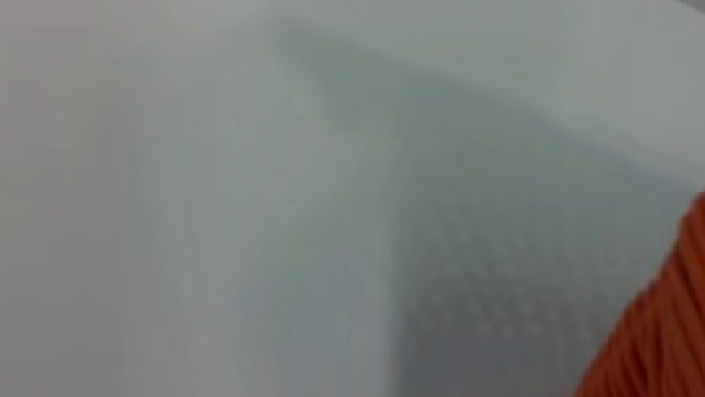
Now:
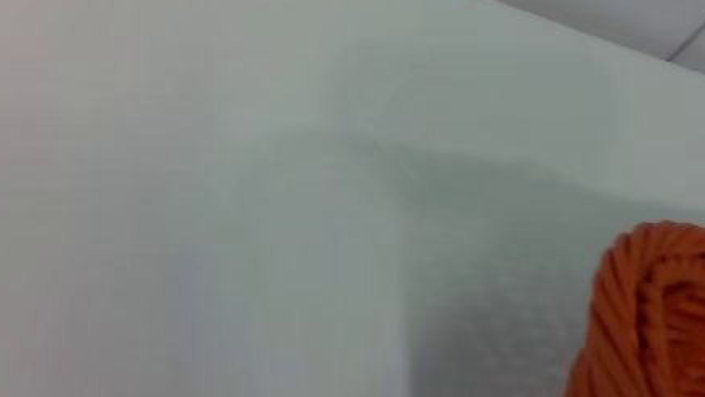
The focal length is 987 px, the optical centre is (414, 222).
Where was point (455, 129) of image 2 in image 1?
[367, 3]
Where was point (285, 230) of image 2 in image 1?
[168, 87]
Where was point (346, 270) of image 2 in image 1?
[234, 137]
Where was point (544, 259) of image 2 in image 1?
[449, 147]
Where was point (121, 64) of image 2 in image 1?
out of view
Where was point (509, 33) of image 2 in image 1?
out of view
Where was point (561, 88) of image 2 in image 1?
out of view
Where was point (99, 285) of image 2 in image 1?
out of view
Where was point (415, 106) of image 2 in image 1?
out of view
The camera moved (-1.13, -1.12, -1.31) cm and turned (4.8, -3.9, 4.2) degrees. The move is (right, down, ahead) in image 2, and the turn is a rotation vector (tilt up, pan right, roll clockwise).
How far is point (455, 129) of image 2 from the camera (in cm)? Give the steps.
Match in image 1: (367, 3)
Lens distortion: small
Without the rotation = (367, 3) rotated by (-4.8, 3.9, -4.2) degrees = (422, 90)
Parallax in y = 90 − 129 = -39 px
Pixels from centre = 90 − 222 = -132 px
Depth = (focal length × move down − pixels from centre × move ahead) / parallax = (987 × (-1.12) − (-132) × (-1.31)) / (-39) = (-1105.44 − 172.92) / (-39) = -1278.36 / (-39) = 32.8 cm
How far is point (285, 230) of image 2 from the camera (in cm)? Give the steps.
Match in image 1: (168, 87)
Lens distortion: small
Without the rotation = (168, 87) rotated by (-4.8, 3.9, -4.2) degrees = (234, 187)
Parallax in x = 234 − 285 = -51 px
Pixels from centre = 234 − 414 = -180 px
Depth = (focal length × move right − pixels from centre × move ahead) / parallax = (987 × (-1.13) − (-180) × (-1.31)) / (-51) = (-1115.31 − 235.8) / (-51) = -1351.11 / (-51) = 26.5 cm
